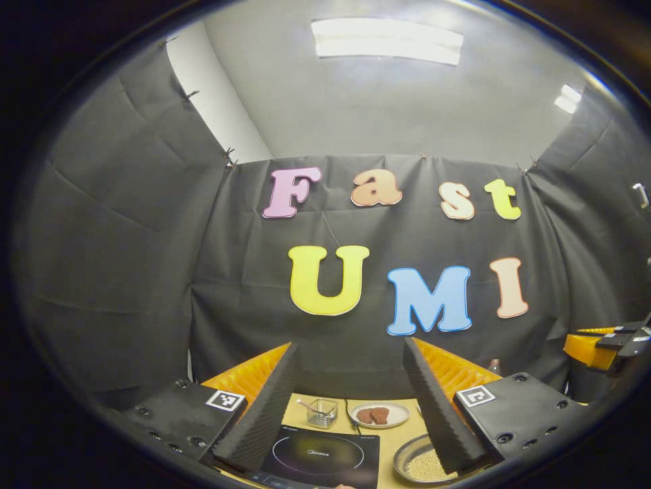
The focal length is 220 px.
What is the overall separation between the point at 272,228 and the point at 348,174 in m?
0.536

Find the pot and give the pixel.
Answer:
[417, 466]

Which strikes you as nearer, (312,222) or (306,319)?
(306,319)

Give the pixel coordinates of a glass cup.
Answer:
(322, 412)

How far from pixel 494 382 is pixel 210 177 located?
4.750 feet

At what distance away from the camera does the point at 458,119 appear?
1.796 meters

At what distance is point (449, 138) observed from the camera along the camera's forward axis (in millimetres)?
2140

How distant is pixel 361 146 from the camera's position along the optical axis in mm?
2642

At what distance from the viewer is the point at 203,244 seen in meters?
1.023

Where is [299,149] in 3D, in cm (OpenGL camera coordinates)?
(-40.5, 156.1, -285.0)

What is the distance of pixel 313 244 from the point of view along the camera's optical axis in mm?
990

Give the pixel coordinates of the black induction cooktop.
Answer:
[322, 456]

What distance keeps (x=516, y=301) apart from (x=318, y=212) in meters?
1.104

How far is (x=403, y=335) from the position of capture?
0.763 m

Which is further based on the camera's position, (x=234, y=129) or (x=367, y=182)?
(x=234, y=129)

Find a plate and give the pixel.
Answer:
(380, 414)

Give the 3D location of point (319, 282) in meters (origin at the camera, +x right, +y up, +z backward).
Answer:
(-0.026, -0.182, -0.910)

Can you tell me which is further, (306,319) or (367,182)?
(367,182)

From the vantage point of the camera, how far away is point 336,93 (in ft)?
6.085

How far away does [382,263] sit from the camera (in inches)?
35.41

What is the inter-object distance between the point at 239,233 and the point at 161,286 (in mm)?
515
